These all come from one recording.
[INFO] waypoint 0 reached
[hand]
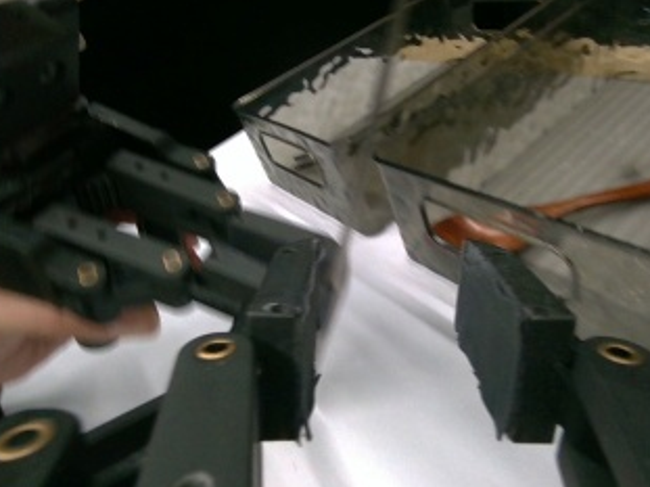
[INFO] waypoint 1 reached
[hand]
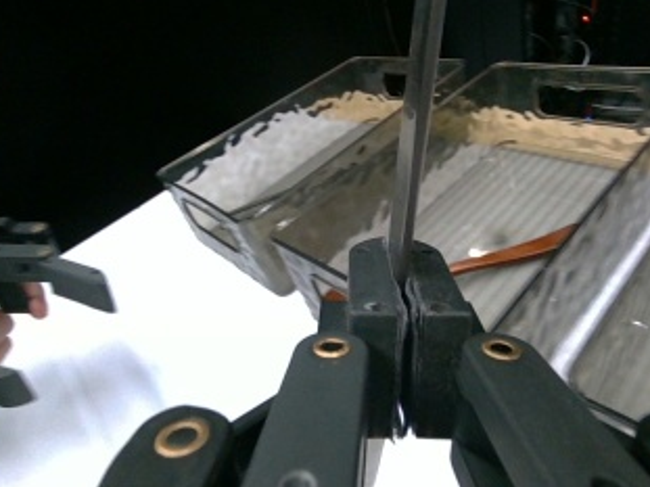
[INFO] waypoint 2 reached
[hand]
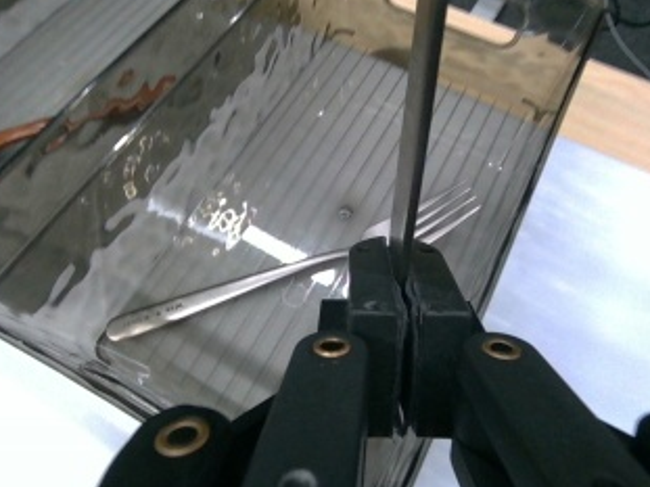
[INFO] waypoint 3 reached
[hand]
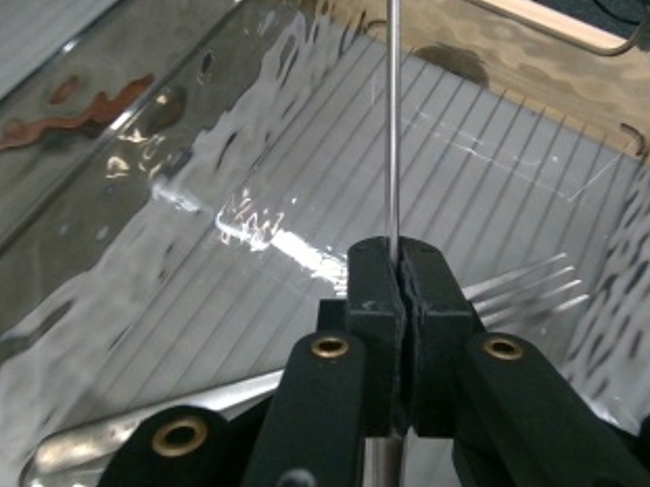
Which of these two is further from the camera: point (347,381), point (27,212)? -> point (27,212)
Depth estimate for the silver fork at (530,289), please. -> approx. 176mm
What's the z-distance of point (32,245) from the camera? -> approx. 117mm
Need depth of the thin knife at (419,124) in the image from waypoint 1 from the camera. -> approx. 82mm
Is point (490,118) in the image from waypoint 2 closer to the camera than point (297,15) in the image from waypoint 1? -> yes
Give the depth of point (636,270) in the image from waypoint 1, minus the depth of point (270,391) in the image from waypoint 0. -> 107mm
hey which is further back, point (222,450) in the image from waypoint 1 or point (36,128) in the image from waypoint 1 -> point (36,128) in the image from waypoint 1
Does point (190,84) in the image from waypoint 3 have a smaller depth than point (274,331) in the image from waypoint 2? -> yes
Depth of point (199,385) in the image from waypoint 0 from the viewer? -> approx. 61mm
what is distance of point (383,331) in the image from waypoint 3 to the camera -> approx. 76mm
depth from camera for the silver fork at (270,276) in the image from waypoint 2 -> approx. 236mm
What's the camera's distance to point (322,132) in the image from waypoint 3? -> approx. 208mm
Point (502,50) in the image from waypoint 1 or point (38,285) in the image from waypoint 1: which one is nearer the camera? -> point (38,285) in the image from waypoint 1
